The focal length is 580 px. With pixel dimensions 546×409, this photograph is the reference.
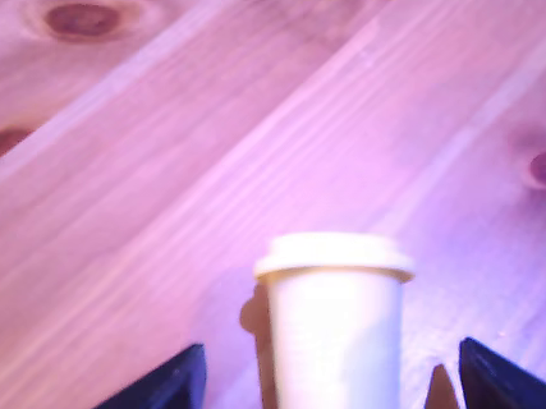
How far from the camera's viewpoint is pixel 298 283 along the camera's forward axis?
0.393ft

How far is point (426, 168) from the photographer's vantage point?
0.545ft

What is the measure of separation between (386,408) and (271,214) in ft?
0.205

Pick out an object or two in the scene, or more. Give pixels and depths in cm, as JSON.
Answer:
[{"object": "brown wooden table", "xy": [150, 175], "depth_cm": 16.7}, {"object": "cream-white coffee capsule", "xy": [334, 316], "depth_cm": 11.8}]

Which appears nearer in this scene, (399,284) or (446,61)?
(399,284)

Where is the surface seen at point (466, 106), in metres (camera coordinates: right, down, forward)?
(0.059, -0.030, 0.175)

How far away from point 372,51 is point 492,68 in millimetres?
38

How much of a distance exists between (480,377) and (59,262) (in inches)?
4.25

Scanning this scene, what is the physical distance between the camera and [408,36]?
0.188 metres

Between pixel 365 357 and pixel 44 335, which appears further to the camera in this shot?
pixel 44 335

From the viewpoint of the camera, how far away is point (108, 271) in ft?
0.507

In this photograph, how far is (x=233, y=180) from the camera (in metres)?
0.166

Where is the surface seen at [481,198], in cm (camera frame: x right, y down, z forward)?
(5.9, -0.2, 16.1)

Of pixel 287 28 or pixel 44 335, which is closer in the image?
pixel 44 335

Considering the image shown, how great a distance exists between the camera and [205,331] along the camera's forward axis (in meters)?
0.147

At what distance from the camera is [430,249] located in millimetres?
155

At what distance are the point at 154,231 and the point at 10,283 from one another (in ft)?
0.125

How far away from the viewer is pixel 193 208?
16.2 centimetres
